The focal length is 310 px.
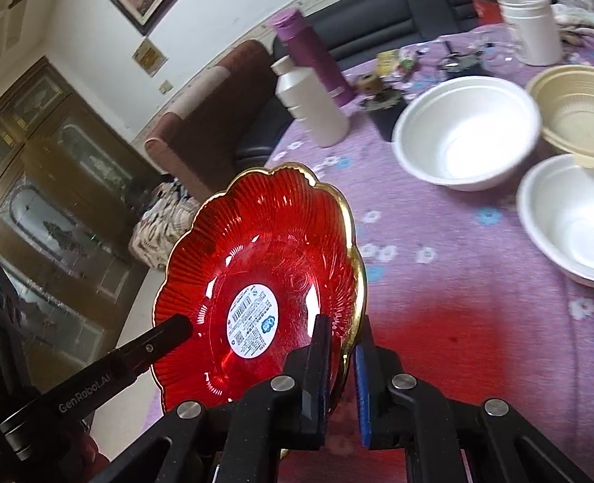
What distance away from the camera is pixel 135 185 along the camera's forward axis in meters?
3.043

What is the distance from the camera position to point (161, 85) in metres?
2.224

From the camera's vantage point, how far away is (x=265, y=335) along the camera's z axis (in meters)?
0.157

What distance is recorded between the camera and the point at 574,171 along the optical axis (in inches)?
6.41

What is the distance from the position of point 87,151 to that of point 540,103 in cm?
349.2

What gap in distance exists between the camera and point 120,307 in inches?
106.84

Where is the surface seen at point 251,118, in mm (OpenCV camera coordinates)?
(-262, -672, 1578)

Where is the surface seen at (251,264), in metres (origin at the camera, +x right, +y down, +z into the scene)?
(-0.028, 0.014, 0.186)

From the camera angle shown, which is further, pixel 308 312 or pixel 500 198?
pixel 500 198

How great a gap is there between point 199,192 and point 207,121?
35.2 centimetres

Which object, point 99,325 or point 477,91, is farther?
point 99,325

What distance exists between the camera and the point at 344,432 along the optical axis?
0.663ft

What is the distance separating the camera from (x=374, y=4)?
1.074m

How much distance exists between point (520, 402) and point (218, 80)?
1680 mm

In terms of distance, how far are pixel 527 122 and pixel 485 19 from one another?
0.893 metres

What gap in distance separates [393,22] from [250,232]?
4.652 feet

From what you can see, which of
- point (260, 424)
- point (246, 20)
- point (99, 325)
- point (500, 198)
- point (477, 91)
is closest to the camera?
point (260, 424)

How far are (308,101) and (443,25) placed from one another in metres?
1.089

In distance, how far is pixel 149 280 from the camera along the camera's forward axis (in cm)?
281.0

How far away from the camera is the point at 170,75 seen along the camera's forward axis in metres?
2.097

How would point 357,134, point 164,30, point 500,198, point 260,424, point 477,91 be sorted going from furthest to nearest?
point 164,30 > point 357,134 > point 477,91 > point 500,198 > point 260,424

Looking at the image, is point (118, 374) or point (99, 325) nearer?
point (118, 374)

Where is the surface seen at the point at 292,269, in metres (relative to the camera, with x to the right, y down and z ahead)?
(-0.002, 0.015, 0.164)
